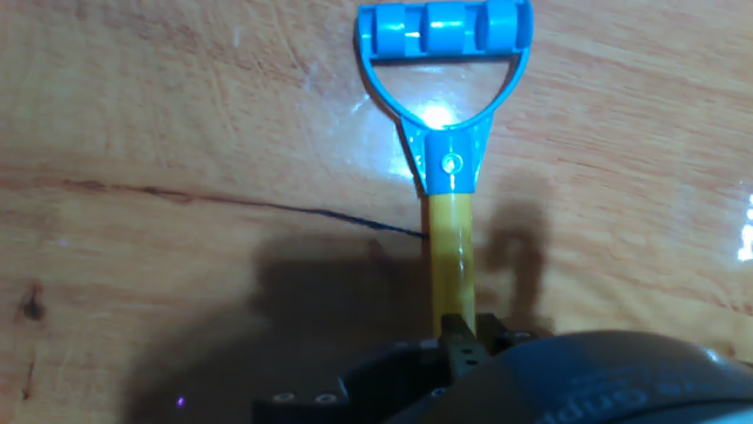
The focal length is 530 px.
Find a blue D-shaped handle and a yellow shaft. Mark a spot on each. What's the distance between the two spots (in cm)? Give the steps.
Blue D-shaped handle: at (453, 30), depth: about 23.1 cm
Yellow shaft: at (451, 218), depth: about 22.9 cm
Gap in the image plane: about 8.1 cm
Depth gap = 23.1 - 22.9 = 0.2 cm
Straight-line distance = sqrt(gap in the image plane^2 + depth gap^2) = sqrt(8.1^2 + 0.2^2) = 8.1 cm
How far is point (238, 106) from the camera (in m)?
0.249
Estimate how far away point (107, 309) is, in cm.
25.0
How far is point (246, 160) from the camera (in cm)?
25.0
